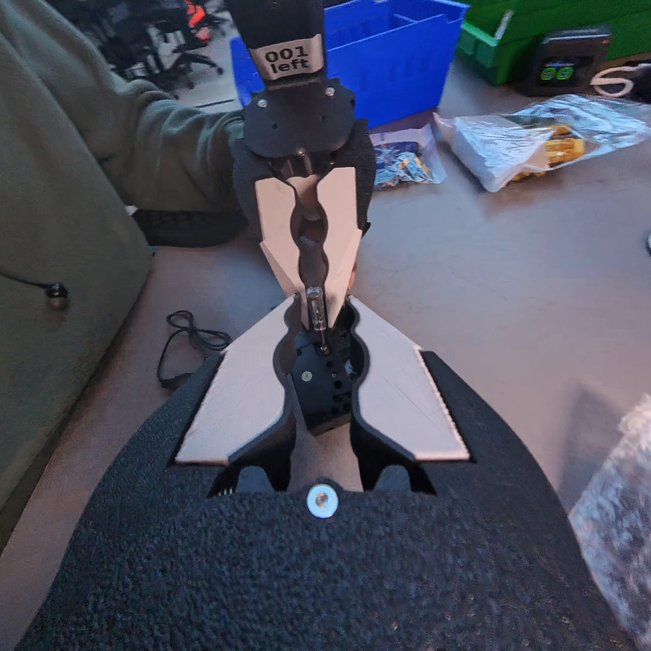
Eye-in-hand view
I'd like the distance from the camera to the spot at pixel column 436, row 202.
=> The depth is 12.0 in.
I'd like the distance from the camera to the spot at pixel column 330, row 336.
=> The depth is 7.9 in.
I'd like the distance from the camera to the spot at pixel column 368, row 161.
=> The depth is 6.8 in.
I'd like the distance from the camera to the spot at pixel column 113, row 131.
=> The depth is 11.8 in.
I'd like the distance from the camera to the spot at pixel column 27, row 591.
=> The depth is 6.5 in.
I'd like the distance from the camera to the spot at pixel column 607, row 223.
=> The depth is 9.9 in.
